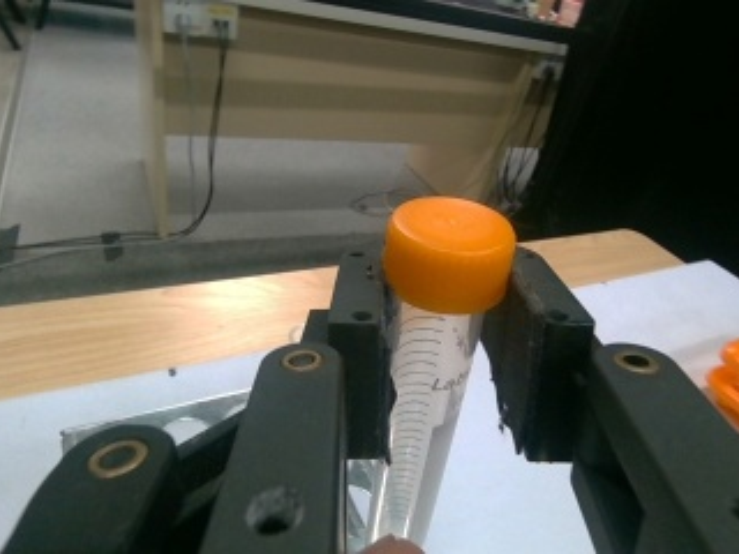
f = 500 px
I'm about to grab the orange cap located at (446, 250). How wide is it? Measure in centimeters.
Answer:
2.4 cm
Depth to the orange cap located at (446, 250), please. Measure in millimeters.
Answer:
87 mm
